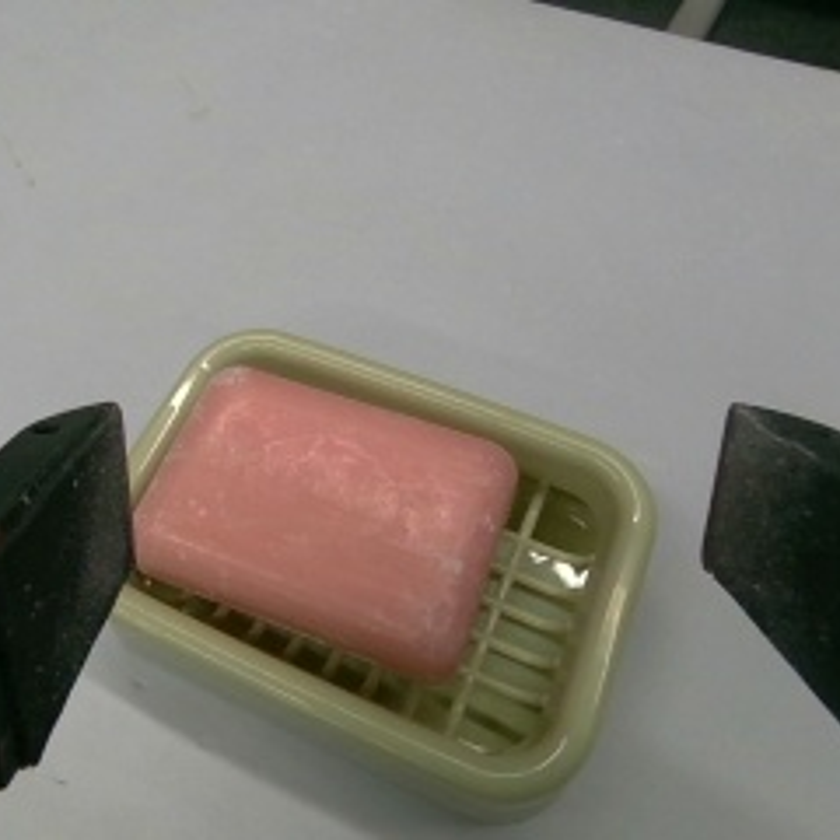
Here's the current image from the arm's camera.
The true length of the pink soap, not its pixel size, is 7.4 centimetres.
The width of the pink soap is 5.1 centimetres.
